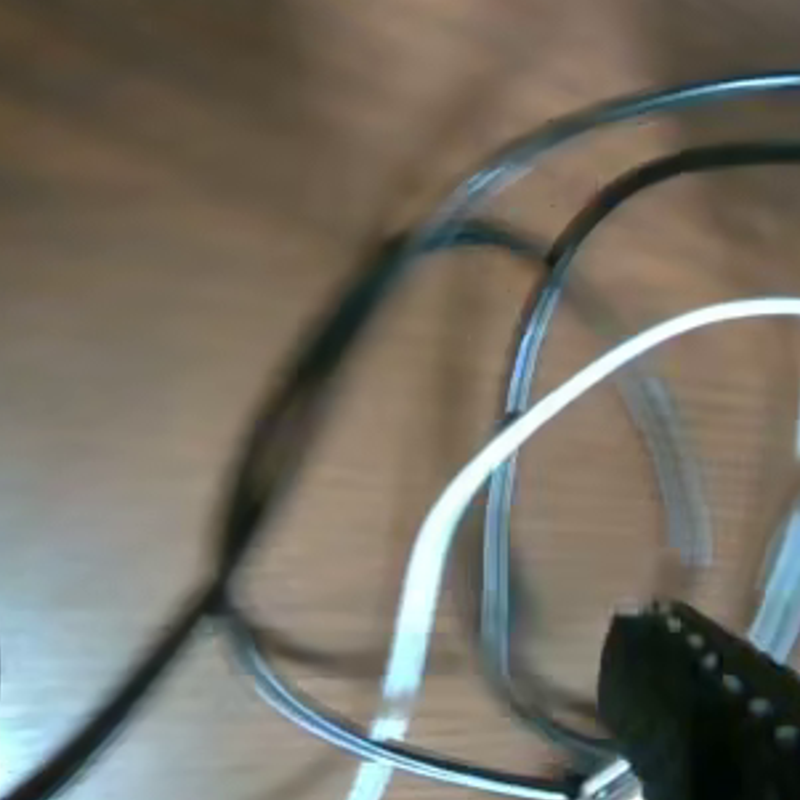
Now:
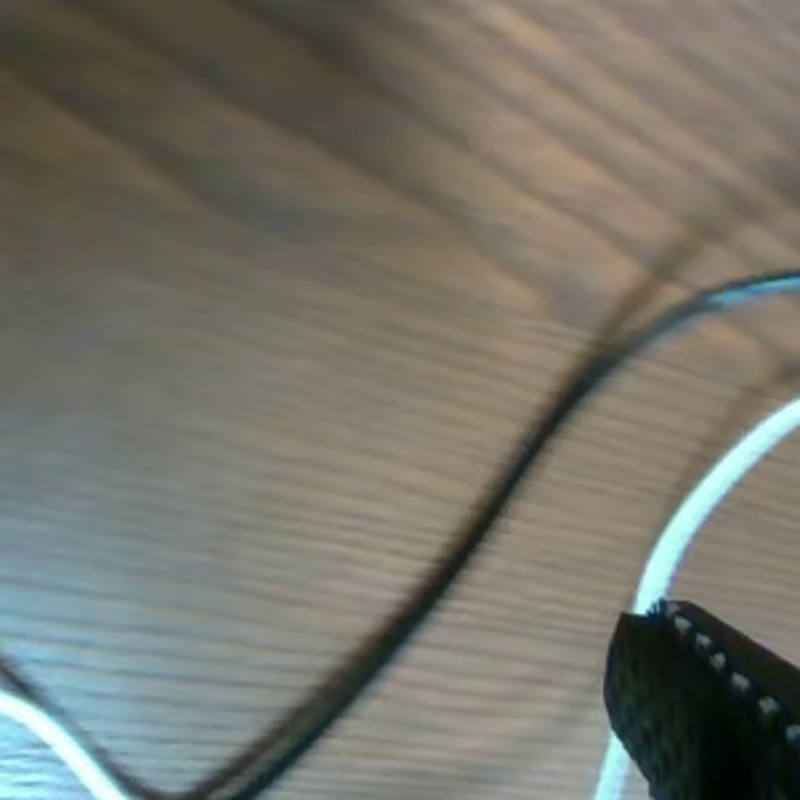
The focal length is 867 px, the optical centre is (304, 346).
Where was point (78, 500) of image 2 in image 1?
out of view
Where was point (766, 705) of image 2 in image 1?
on the gripper
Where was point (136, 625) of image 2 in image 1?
out of view
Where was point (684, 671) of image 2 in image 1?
on the gripper
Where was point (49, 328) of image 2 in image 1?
out of view
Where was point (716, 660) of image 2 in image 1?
on the gripper
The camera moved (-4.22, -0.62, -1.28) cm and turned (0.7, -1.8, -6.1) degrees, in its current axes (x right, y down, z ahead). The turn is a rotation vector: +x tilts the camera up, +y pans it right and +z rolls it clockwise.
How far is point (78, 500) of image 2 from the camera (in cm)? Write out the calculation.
Same point in image 1: out of view, so can't triangulate
Estimated depth ≈ 16.3 cm
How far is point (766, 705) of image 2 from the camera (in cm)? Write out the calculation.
Same point in image 1: it moves with the camera, so can't triangulate
Estimated depth ≈ 7.2 cm
